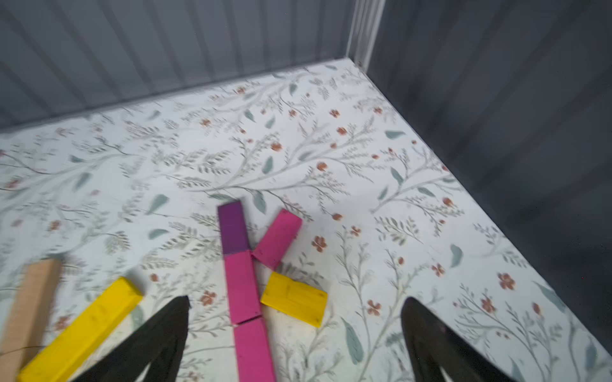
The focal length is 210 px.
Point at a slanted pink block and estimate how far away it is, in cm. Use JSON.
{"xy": [273, 247], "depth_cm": 23.3}
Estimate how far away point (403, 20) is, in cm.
35.6
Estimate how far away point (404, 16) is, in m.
0.35
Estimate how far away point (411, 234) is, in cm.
25.6
